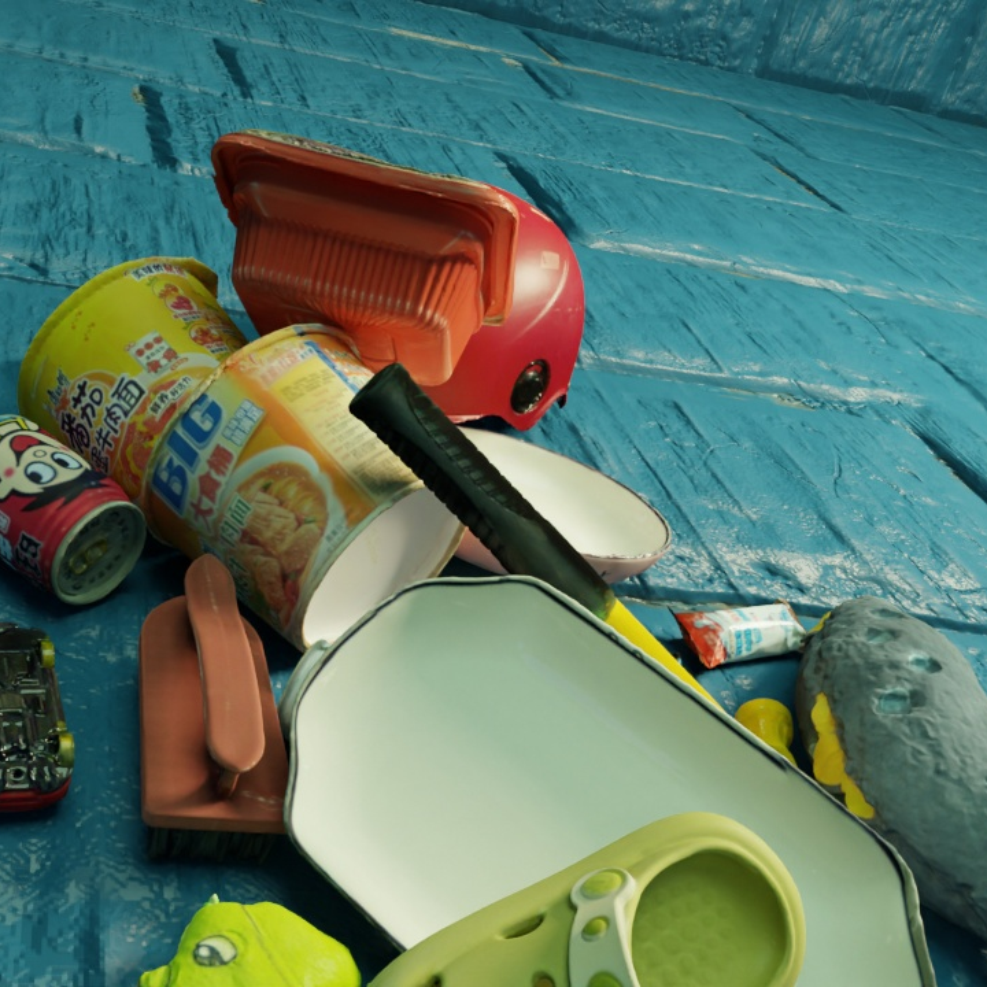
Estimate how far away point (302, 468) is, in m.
0.598
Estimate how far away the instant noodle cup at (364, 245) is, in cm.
69.9
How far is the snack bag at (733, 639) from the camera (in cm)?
74.5
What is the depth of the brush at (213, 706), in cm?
55.5
